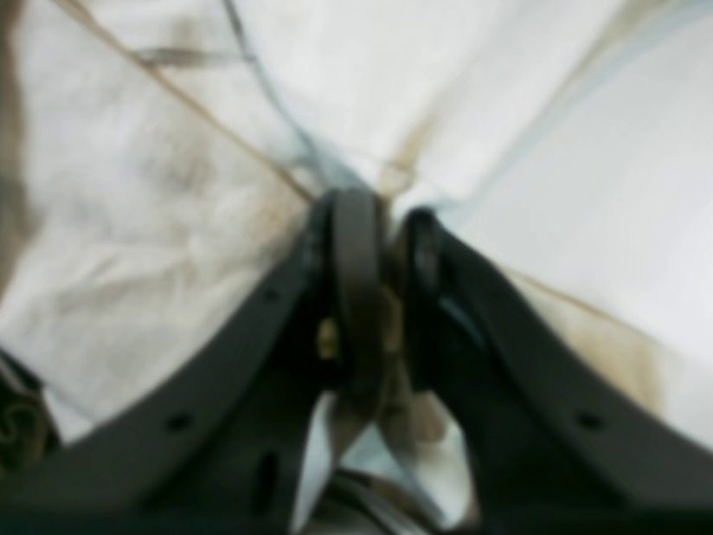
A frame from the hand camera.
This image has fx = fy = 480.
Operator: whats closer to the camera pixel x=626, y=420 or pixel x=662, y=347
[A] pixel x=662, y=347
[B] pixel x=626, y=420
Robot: B
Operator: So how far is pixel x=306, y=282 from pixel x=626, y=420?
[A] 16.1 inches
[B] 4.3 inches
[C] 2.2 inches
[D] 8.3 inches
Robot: C
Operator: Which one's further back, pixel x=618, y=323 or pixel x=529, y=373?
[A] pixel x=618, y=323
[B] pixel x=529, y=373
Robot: A
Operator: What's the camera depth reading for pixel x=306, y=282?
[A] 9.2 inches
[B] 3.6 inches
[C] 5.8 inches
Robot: B
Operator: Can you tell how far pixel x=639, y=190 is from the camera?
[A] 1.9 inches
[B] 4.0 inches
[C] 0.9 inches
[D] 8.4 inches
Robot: B
